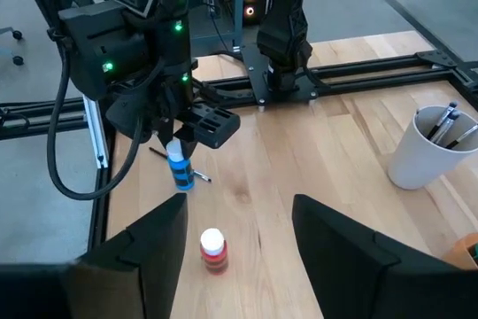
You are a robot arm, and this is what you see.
**Tearing strips off a print of this image starting at its bottom, which of the red paint bottle at <212, 242> or the white cup at <423, 159> is torn away first?
1: the red paint bottle
2: the white cup**
1

**From the camera's view, which of the two is not the leftmost: the white cup at <423, 159> or the red paint bottle at <212, 242>?
1: the white cup
2: the red paint bottle**
1

**Swiping on a touchscreen showing this image from the red paint bottle at <212, 242> straight over to the white cup at <423, 159>, would the swipe go right or left?
1: right
2: left**
1

